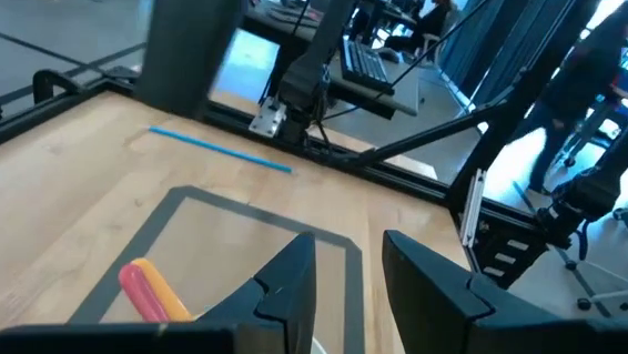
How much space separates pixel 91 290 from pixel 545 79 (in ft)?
2.320

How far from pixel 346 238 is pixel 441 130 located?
0.285 m

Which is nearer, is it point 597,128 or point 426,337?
point 426,337

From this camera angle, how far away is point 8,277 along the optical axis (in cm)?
34.0

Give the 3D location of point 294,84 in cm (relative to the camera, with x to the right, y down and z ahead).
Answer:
(-3.5, -16.6, 65.1)

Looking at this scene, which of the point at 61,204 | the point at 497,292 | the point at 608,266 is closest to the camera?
the point at 497,292

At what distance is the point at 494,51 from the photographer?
14.544 ft

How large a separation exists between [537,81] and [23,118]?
0.799 meters

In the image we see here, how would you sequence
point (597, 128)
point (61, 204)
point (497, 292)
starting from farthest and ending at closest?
1. point (597, 128)
2. point (61, 204)
3. point (497, 292)

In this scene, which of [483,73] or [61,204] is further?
[483,73]

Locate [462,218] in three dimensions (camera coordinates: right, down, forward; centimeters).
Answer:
(29.7, 8.3, 71.9)

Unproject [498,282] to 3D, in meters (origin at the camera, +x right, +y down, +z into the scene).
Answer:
(0.421, 0.240, 0.811)

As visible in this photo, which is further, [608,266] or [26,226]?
[608,266]

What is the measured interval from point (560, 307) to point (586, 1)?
2093mm

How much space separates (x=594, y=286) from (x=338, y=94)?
94.18 inches

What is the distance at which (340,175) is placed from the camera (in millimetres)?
710

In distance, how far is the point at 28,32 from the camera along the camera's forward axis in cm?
282.8

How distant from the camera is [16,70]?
7.659ft

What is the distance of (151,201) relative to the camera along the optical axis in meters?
0.486

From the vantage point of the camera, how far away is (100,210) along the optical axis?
0.444 meters

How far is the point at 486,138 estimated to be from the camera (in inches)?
26.20

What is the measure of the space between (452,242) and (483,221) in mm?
157

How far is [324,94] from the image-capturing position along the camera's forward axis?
670 millimetres
